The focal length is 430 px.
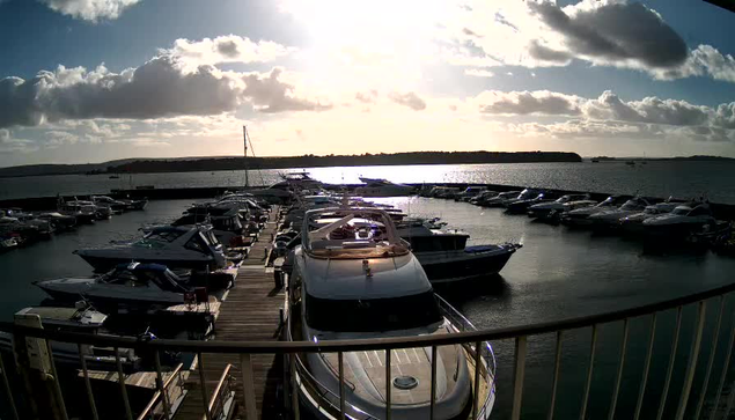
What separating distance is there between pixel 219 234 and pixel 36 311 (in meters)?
15.8

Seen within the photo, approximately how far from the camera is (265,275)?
18875mm

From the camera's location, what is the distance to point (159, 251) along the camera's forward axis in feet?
70.2

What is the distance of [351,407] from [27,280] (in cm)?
2742

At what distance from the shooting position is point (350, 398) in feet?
20.0

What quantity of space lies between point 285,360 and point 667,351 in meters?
13.9

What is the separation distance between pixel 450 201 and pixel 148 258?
53.7 metres

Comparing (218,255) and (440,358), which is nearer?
(440,358)

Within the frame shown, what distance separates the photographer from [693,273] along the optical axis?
25031mm

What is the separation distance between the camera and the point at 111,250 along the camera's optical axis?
867 inches

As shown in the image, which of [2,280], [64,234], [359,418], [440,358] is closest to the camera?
[359,418]

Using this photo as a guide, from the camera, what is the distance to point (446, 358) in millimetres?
7211

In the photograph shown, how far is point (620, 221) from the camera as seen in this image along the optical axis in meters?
37.7

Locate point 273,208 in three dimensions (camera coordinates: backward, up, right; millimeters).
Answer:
(-44969, 122, -9865)

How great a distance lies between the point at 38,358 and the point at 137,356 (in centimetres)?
1131

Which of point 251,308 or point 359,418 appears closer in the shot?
point 359,418

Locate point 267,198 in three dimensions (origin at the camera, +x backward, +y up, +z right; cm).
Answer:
(-5297, 143, -1234)

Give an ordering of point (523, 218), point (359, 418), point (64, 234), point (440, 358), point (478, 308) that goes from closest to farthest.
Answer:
point (359, 418) → point (440, 358) → point (478, 308) → point (64, 234) → point (523, 218)

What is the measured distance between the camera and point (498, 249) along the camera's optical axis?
23.1 metres

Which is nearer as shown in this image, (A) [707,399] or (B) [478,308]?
(A) [707,399]

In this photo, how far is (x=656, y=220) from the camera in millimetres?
34125

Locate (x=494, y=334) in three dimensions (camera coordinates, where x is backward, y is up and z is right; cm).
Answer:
(-230, -67, 69)

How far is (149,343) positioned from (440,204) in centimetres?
6490
